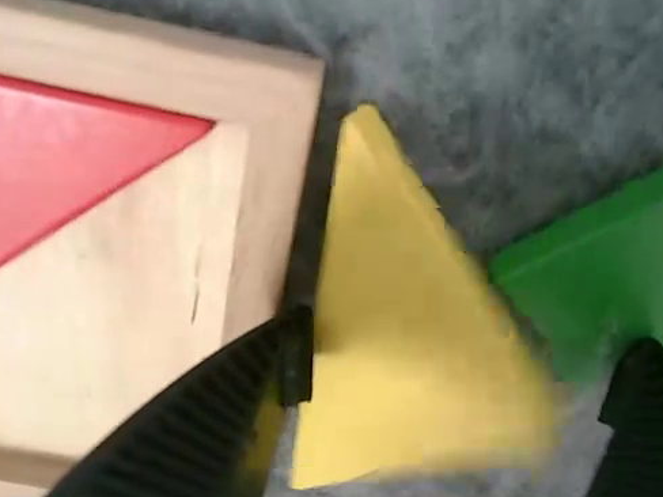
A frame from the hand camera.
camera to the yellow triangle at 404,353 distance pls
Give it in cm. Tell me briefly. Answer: 11.1 cm or so.
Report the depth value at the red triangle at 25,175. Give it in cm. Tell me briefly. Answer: Looks like 9.8 cm.
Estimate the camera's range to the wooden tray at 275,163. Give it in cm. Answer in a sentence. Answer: I'd estimate 9.4 cm.
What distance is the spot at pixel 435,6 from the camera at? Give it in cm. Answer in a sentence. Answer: It's 8.5 cm away.
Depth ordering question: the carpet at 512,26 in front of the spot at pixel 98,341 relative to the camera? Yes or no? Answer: yes
